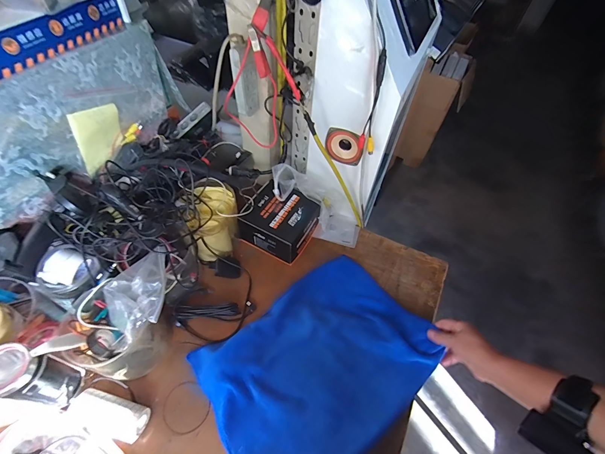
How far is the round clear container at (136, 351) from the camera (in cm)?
48.9
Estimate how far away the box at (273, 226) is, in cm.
66.6
